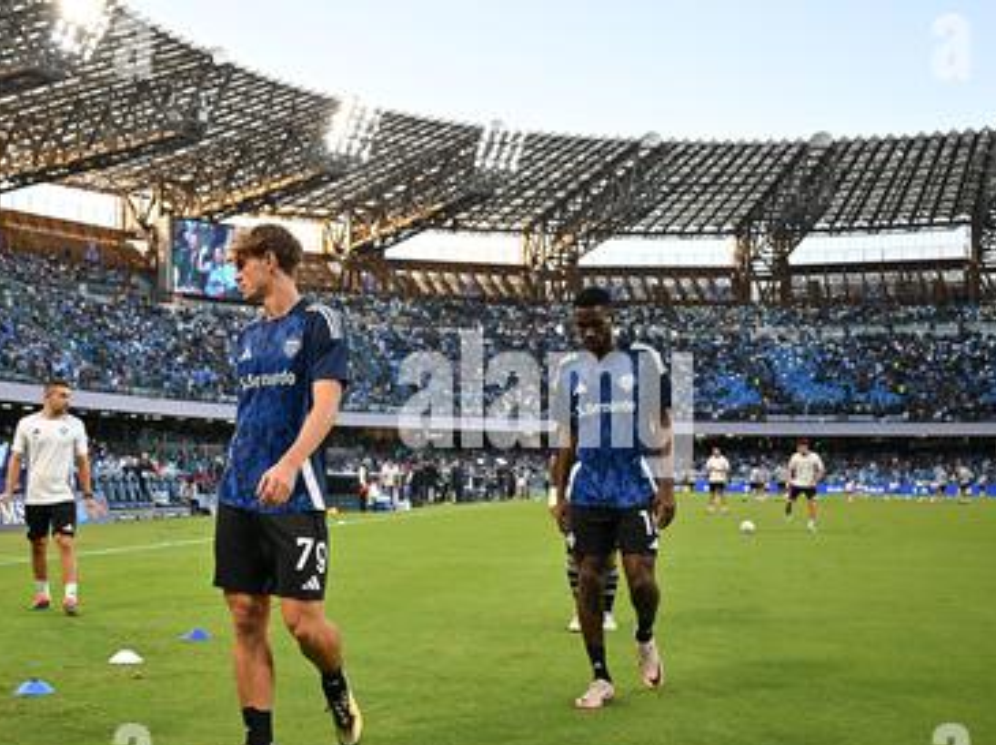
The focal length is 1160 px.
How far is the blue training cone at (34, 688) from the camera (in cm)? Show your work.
Opposite edges: (14, 690), (54, 690)
Real span ≈ 24.0 cm
Span in the image = 54 - 14 = 40 px
Distance = focal length * real span / span in the image = 1160 * 24.0 / 40 = 696.0 cm
